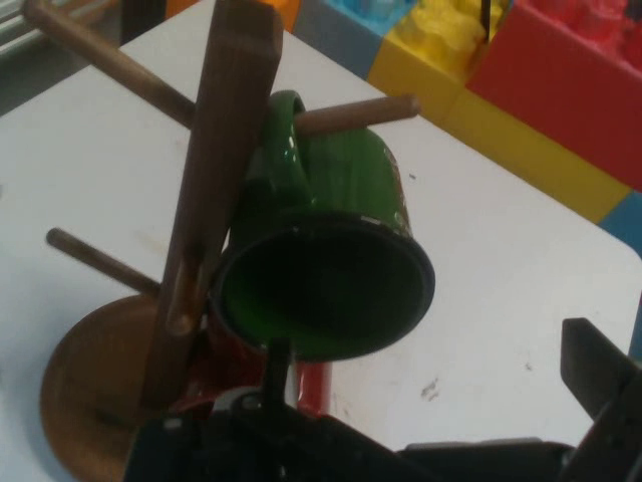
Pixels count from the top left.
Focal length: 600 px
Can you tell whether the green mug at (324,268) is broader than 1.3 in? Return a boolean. True
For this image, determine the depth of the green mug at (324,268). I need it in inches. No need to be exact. 12 in
